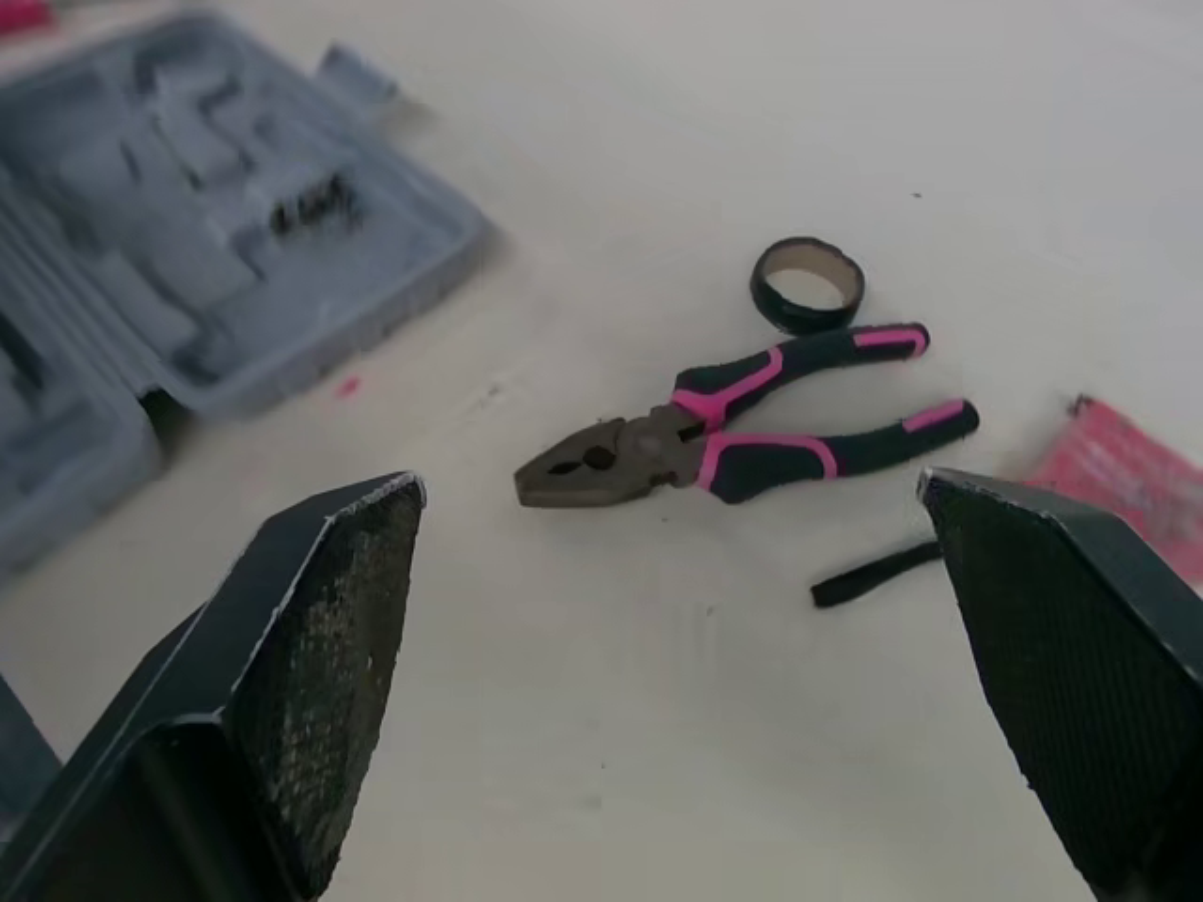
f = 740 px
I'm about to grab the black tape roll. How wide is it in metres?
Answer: 0.042 metres
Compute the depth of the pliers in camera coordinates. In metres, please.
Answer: 0.231 metres
